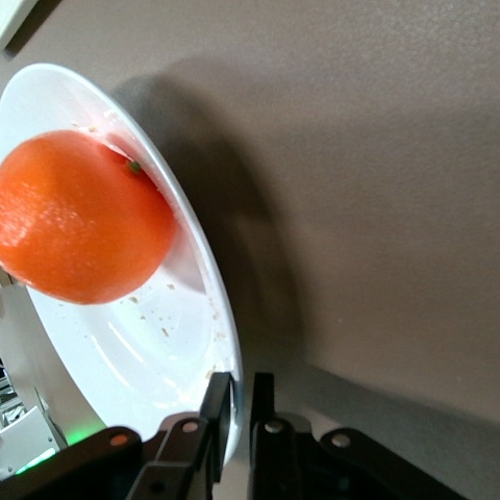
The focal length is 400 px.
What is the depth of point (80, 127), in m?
0.19
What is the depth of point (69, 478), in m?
0.10
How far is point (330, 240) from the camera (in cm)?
13.2
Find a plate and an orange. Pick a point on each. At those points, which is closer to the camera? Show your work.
Plate: pixel (185, 343), depth ≈ 21.9 cm
Orange: pixel (76, 219), depth ≈ 14.9 cm
Comparison: 14.9 < 21.9
Answer: orange
